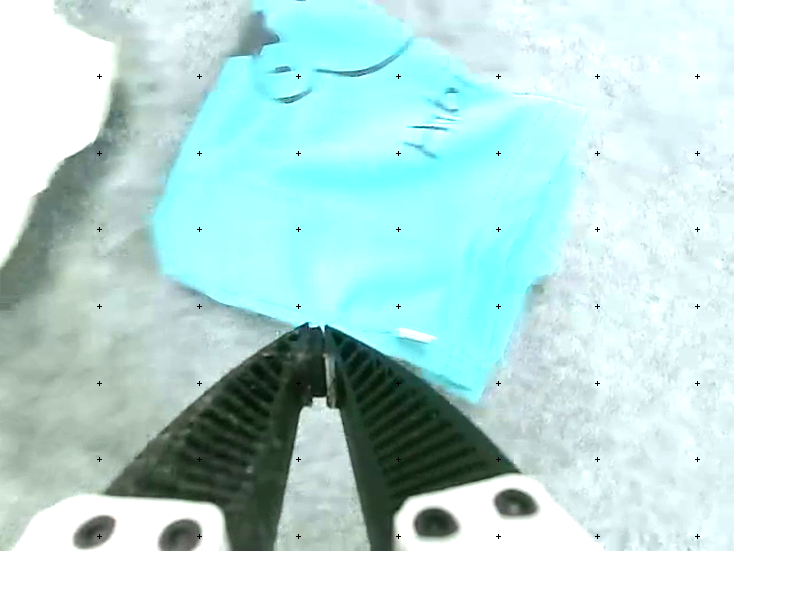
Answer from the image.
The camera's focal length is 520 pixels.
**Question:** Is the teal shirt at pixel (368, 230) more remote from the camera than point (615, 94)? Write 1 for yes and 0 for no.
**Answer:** 0

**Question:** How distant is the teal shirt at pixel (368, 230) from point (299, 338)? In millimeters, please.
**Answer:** 101 millimeters

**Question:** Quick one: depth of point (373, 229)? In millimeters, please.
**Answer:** 221 millimeters

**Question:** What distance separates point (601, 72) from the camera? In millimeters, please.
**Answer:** 297 millimeters

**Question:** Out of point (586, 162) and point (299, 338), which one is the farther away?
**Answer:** Point (586, 162)

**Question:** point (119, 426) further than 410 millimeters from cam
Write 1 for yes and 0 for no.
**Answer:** 0

